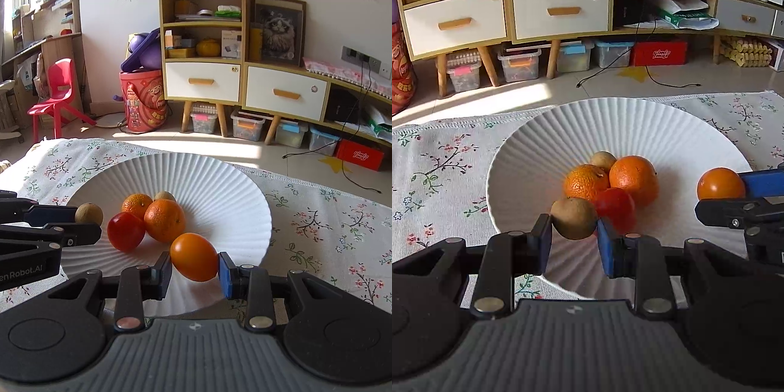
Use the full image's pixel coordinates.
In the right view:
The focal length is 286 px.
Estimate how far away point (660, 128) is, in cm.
26.6
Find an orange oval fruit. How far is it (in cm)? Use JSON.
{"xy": [720, 184], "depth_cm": 16.4}
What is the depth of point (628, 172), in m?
0.203
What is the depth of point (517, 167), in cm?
22.2
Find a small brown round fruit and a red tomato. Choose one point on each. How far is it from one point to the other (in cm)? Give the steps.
Small brown round fruit: pixel (574, 218), depth ≈ 14.6 cm
Red tomato: pixel (617, 207), depth ≈ 17.7 cm
Offset across the image ≈ 2.7 cm
Depth offset = 17.7 - 14.6 = 3.1 cm
Total distance = √(offset across the image² + depth offset²) = √(2.7² + 3.1²) = 4.1 cm
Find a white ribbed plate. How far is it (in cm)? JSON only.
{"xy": [544, 155], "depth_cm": 24.2}
